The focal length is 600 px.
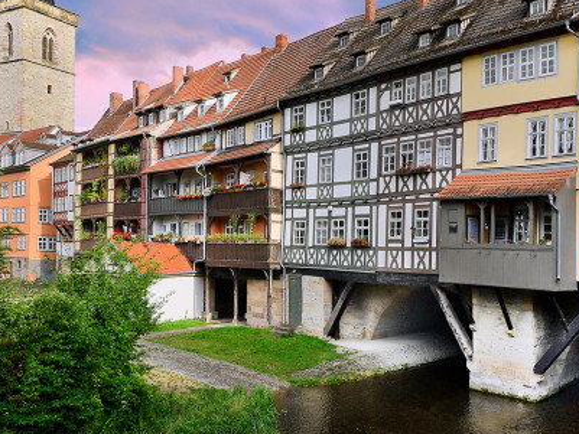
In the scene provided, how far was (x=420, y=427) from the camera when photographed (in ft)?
49.8

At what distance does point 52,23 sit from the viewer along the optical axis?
183 ft

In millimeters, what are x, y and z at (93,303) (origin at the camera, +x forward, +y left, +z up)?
(12543, 4042, -1772)

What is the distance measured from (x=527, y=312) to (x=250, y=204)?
1265 centimetres

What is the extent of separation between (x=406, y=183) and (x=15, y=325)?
12.6 meters

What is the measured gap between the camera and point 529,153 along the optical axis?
16.2 metres

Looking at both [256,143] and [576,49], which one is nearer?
[576,49]

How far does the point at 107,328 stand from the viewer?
12410 millimetres

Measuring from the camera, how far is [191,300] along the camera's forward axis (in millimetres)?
28525

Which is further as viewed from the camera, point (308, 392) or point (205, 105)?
point (205, 105)

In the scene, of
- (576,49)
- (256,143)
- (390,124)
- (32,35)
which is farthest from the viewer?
(32,35)

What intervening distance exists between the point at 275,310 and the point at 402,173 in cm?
904

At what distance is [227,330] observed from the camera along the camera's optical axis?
25.0 meters

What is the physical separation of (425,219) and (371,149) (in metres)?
3.44

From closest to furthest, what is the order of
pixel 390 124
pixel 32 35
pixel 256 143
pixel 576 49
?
pixel 576 49
pixel 390 124
pixel 256 143
pixel 32 35

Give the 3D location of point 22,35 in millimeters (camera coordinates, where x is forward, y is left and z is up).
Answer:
(53760, 23873, 16377)

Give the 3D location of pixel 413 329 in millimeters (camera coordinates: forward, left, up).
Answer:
(24817, -5161, -4619)

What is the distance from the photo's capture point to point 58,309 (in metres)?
11.7

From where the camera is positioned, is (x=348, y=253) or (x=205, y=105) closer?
(x=348, y=253)

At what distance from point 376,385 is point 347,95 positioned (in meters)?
10.3

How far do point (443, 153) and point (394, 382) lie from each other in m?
7.51

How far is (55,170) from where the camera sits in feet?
136

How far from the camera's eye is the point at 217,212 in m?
27.7
